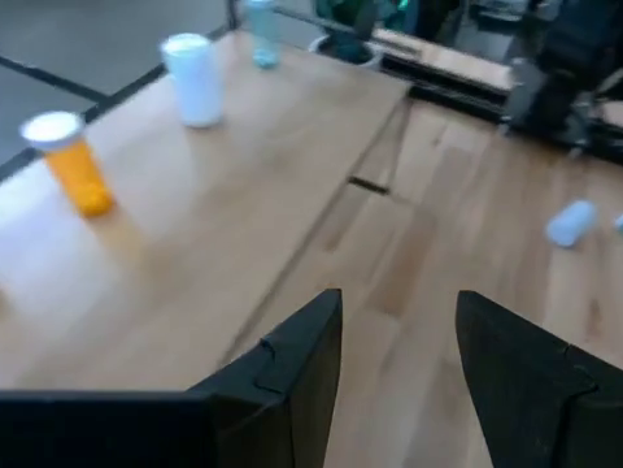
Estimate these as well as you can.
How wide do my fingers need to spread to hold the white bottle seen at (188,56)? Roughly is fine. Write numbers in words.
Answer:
three centimetres
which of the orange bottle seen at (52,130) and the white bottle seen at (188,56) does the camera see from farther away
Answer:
the white bottle
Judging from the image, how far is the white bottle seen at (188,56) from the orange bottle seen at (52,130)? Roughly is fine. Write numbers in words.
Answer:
eleven centimetres
